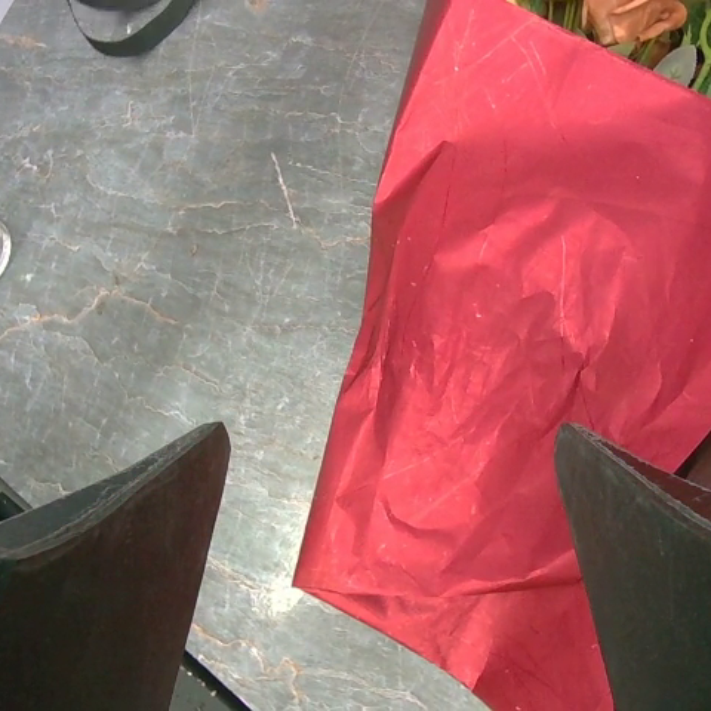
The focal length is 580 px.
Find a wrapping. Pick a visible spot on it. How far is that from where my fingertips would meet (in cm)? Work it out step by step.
Where the fingertips would meet: pixel (389, 437), depth ≈ 14.9 cm
Wrapping: pixel (599, 251), depth ≈ 31.6 cm
Forward = object depth - fingertip depth = 31.6 - 14.9 = 16.7 cm
Right of the fingertips ≈ 11.3 cm
Down from the fingertips ≈ -7.9 cm
Straight-line distance = √(forward² + right² + down²) = √(16.7² + 11.3² + (-7.9)²) = 21.7 cm
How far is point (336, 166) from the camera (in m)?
0.424
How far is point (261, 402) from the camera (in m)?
0.408
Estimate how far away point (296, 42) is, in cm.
45.3
